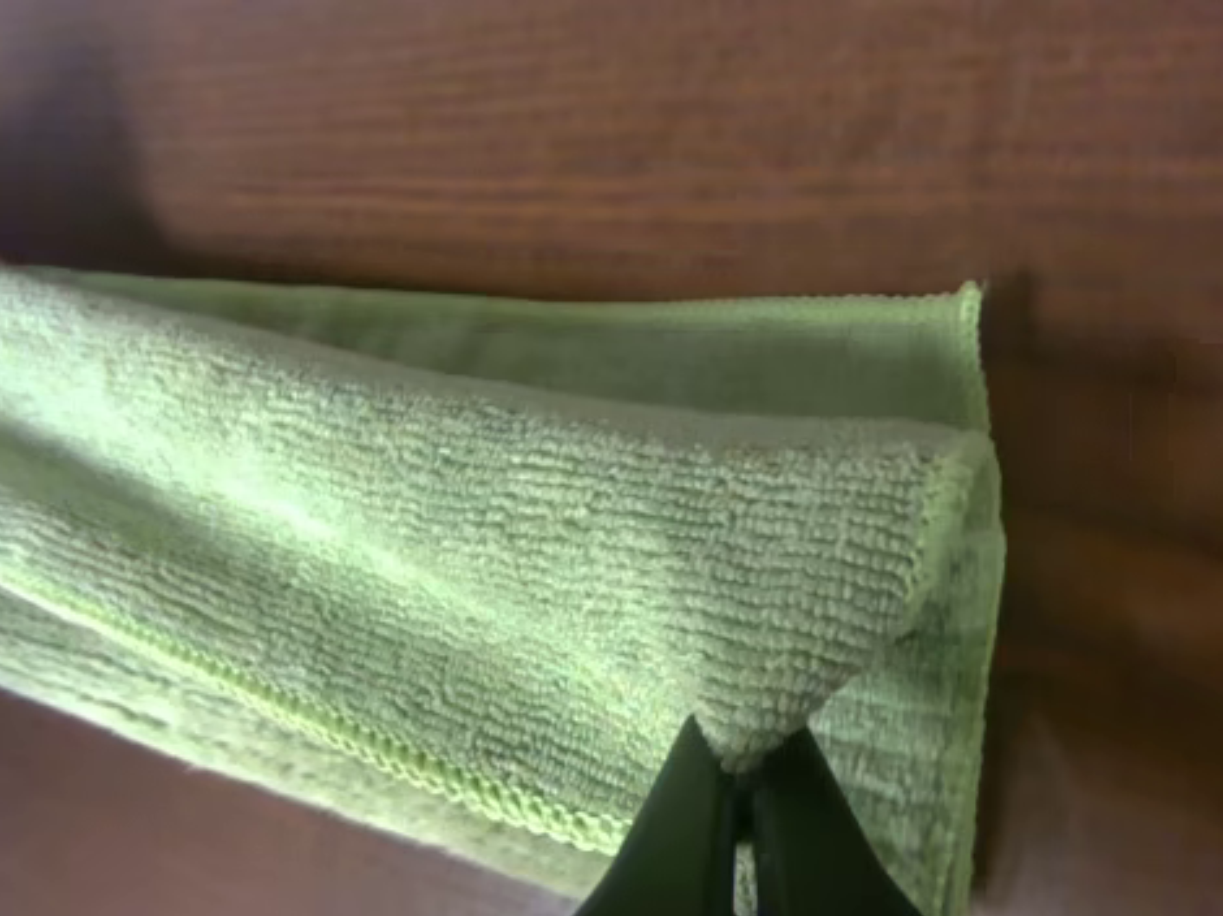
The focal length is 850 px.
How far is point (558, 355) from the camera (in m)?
0.181
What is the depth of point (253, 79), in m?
0.244
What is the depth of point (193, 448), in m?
0.179
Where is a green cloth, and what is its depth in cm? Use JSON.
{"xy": [376, 537], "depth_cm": 15.7}
